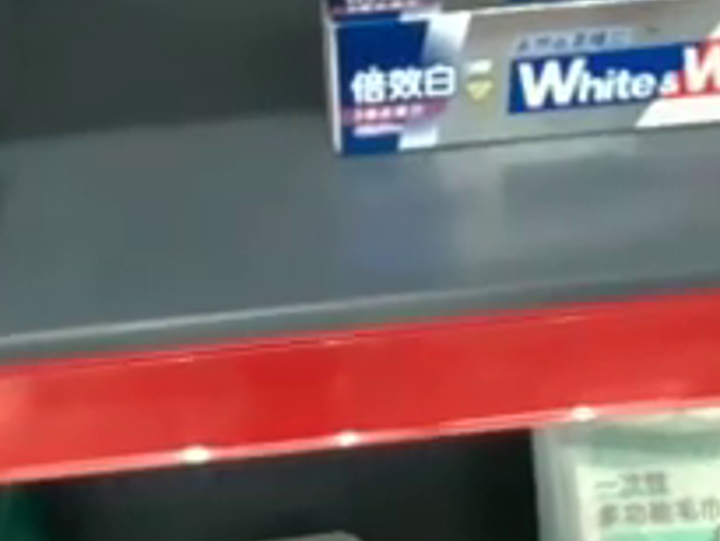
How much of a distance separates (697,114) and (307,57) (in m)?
0.17

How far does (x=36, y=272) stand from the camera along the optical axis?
1.328 feet

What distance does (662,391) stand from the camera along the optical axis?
384 millimetres

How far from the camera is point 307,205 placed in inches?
16.92

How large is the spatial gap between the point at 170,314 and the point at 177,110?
14.6 cm

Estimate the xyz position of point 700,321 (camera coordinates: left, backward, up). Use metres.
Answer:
(-0.109, -0.381, -0.017)

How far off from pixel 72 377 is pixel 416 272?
0.12 meters

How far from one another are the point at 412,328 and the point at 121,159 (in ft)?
0.52

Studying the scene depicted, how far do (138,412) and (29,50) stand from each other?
0.818 ft

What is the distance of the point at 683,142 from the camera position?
1.494 ft

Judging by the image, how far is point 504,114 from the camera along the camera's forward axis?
455 millimetres

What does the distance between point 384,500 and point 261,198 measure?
0.43 m

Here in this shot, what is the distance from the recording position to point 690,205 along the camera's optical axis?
41.6 centimetres

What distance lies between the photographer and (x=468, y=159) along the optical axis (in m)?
0.45

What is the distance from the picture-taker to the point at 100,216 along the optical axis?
434 mm

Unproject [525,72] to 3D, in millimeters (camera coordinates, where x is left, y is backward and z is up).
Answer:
(-61, -445, 72)

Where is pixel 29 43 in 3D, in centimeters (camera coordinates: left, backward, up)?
(15.8, -56.3, 10.7)

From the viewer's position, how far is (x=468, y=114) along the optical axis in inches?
17.85
